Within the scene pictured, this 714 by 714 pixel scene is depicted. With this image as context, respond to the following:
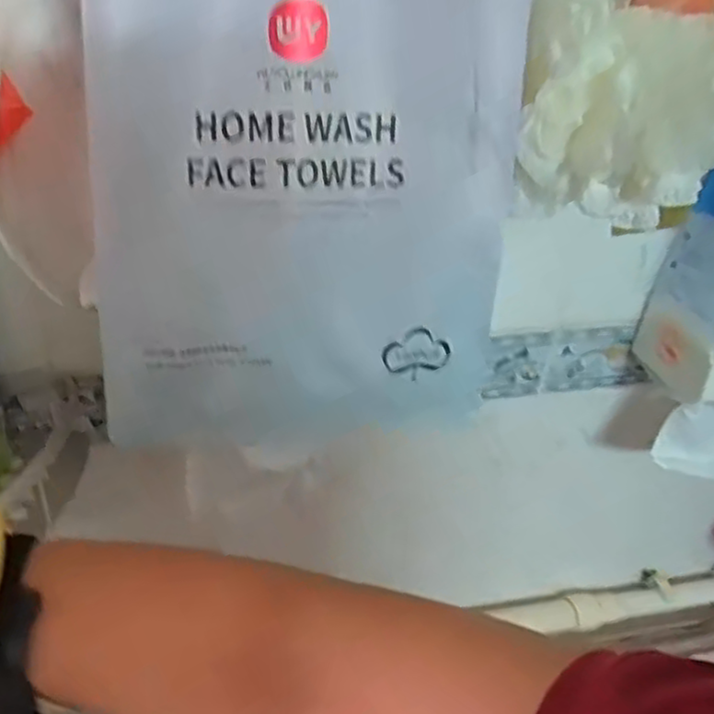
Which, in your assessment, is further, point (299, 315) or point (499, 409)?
point (499, 409)

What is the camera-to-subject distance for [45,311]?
1.525ft

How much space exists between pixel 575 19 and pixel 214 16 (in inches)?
6.77

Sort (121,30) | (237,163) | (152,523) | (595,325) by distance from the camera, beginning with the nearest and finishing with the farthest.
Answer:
(121,30) → (237,163) → (152,523) → (595,325)

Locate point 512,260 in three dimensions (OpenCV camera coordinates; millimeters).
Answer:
(126, -78, 611)

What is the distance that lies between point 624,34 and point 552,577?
2.107ft

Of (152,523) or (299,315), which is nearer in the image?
(299,315)

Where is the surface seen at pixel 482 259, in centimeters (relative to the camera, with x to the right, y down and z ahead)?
(6.8, -5.4, 41.2)

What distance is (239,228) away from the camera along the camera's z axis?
38.0 centimetres

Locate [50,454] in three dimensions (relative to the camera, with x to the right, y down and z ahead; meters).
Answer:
(-0.197, 0.062, 0.451)

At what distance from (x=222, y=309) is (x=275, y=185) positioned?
71mm

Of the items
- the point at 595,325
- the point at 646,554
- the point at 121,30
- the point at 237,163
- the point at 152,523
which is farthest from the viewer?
the point at 646,554

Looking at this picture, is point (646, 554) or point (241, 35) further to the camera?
point (646, 554)

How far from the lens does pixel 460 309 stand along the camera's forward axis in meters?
0.419

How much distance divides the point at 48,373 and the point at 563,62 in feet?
1.206

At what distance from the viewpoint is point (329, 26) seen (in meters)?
0.362

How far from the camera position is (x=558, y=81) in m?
0.366

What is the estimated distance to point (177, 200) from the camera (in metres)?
0.368

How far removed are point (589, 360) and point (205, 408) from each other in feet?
1.270

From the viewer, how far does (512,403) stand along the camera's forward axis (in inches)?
25.63

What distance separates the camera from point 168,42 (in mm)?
345

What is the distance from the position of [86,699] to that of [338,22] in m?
0.326

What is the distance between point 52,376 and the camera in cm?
48.8
